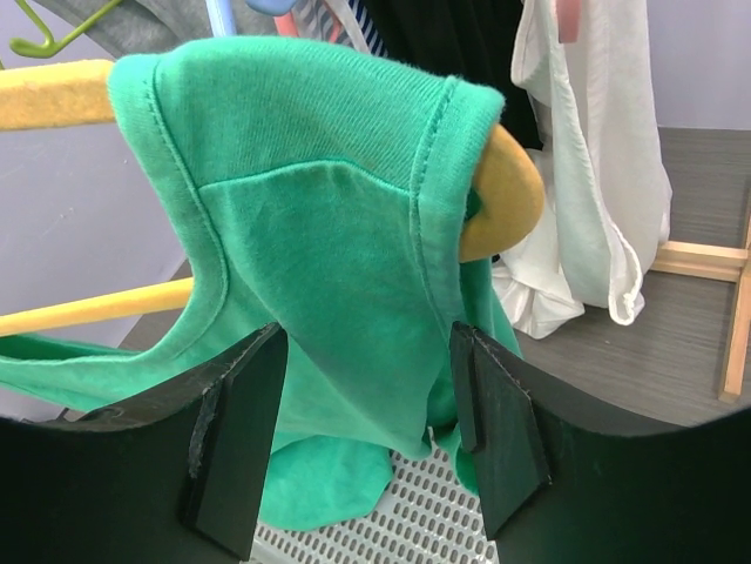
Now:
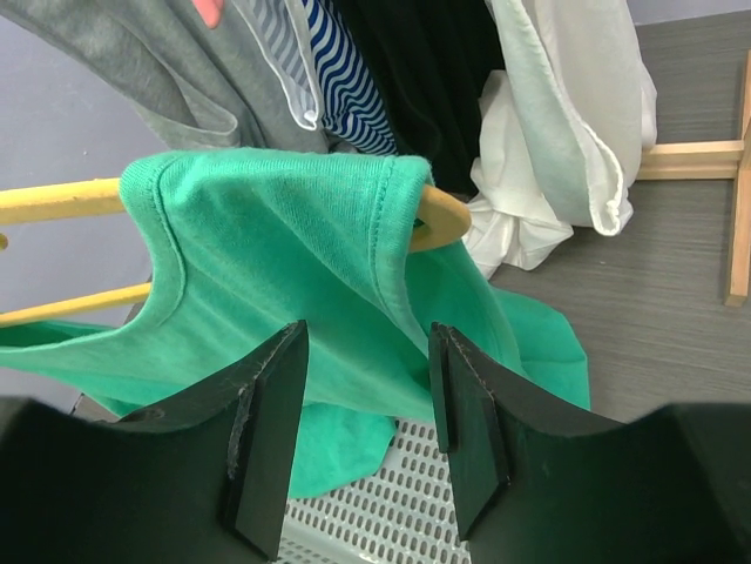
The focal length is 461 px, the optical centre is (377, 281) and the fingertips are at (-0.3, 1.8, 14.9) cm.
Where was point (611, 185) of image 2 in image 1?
[630, 279]
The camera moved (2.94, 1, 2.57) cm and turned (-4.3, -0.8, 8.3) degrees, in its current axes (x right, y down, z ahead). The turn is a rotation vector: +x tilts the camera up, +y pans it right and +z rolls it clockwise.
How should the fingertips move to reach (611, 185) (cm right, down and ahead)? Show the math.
In image 1: (630, 279)
Lens distortion: small
Without the rotation = (630, 279) rotated by (4.3, 0.8, -8.3) degrees = (635, 207)
Disparity in x = 635 - 611 = 24 px
Pixels from centre = 635 - 377 = 258 px
Depth = (focal length * move right - pixels from centre * move ahead) / disparity = (461 * 2.94 - 258 * 2.57) / 24 = (1355.34 - 663.06) / 24 = 692.28 / 24 = 28.8 cm
Right of the camera ~ 14.8 cm
Down from the camera ~ -6.1 cm
From the fingertips = (right, down, depth) - fingertips = (14.8, -6.1, 28.8) - (-0.3, 1.8, 14.9) = (15.1, -7.9, 13.9) cm
Is that point where the fingertips would close? no
